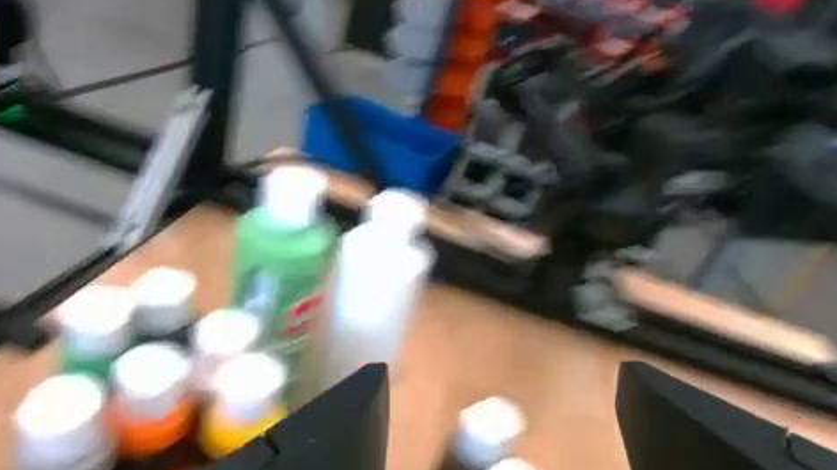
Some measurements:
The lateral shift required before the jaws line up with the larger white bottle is 4.3 cm to the left.
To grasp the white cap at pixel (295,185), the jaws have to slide left.
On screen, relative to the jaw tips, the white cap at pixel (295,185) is higher.
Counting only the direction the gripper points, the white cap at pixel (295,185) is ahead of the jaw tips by 19.3 cm.
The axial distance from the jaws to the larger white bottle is 19.6 cm.
